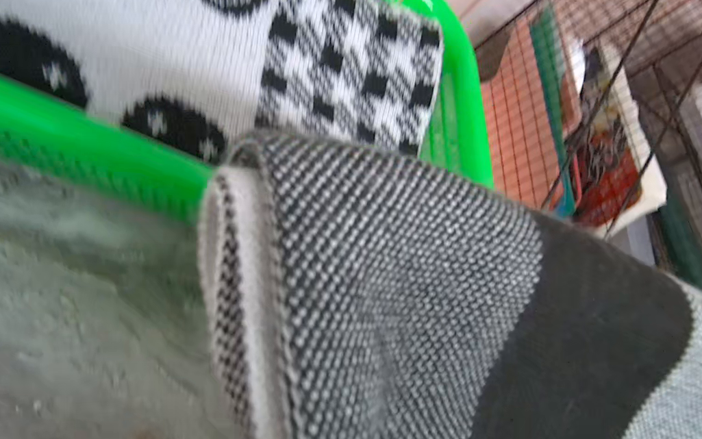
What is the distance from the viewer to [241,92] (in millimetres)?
258

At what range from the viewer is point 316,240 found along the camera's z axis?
0.078 meters

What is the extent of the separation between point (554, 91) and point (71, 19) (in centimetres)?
38.6

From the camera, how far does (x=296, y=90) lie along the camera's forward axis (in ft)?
0.927

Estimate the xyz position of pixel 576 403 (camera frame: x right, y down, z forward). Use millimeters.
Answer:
(70, 54, 151)

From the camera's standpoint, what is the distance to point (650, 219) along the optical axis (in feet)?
1.619

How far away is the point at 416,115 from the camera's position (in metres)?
0.339

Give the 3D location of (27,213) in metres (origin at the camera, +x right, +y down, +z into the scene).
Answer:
(-0.164, -0.003, 0.225)

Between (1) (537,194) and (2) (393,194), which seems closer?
(2) (393,194)

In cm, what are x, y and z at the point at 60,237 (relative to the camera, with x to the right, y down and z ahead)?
(-15.1, 0.8, 23.1)

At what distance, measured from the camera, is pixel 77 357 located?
0.715 feet

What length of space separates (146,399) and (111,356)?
27mm

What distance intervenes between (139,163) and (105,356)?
10.8 cm

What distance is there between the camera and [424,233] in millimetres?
96

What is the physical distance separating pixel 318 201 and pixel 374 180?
0.014 m

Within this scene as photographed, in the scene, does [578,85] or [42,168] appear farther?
[578,85]

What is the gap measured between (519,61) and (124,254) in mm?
411

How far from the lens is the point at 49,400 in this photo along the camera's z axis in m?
0.206

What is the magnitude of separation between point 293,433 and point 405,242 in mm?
39

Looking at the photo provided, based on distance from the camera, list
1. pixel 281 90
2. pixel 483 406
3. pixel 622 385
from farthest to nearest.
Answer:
pixel 281 90
pixel 622 385
pixel 483 406

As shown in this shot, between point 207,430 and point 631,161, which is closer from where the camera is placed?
point 207,430

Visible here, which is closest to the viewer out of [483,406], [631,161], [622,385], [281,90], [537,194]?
[483,406]

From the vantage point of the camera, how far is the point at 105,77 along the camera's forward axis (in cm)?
21.8
